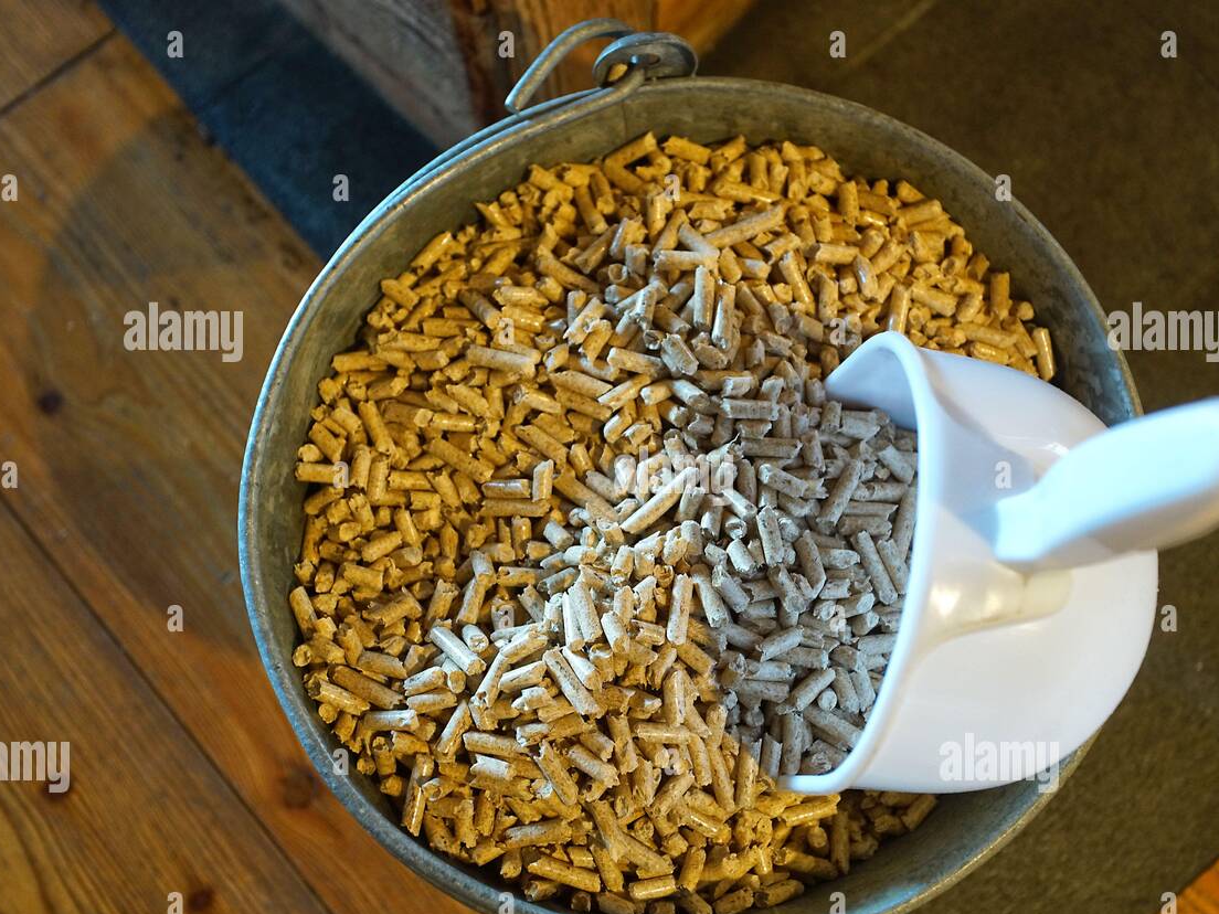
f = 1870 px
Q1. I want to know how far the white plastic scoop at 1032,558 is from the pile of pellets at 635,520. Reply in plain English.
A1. Straight-line distance, the white plastic scoop at 1032,558 to the pile of pellets at 635,520: 14.6cm.

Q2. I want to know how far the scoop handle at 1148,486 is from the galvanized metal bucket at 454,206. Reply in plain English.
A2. Straight-line distance, the scoop handle at 1148,486 to the galvanized metal bucket at 454,206: 27.0cm.

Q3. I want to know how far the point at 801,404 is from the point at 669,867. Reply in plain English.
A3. Straight-line distance, the point at 801,404 to the point at 669,867: 15.7cm.

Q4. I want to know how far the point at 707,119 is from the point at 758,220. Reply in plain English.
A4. Straight-line distance, the point at 707,119 to the point at 758,220: 4.1cm.

